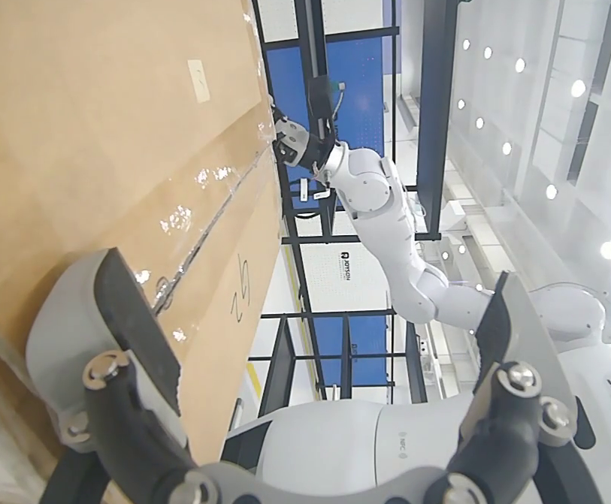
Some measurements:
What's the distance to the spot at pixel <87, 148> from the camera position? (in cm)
10.9 cm
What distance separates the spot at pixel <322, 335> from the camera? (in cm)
356.4 cm
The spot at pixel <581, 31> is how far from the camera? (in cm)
386.8 cm
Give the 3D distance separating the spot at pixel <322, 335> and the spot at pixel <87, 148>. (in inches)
140.5 in
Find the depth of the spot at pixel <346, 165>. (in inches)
23.5 in
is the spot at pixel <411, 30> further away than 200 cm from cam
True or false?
true
